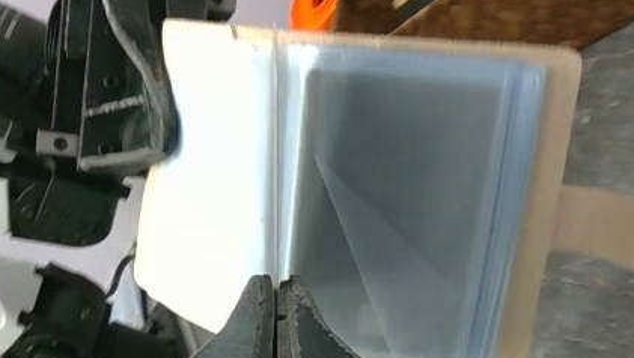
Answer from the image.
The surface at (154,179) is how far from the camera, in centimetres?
23.2 centimetres
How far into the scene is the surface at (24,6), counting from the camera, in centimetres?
73.1 centimetres
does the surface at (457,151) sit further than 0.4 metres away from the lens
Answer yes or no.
no
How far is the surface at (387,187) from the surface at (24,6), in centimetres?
68.2 centimetres
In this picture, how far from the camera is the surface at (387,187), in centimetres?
18.1 centimetres
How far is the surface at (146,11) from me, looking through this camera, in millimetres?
273 millimetres
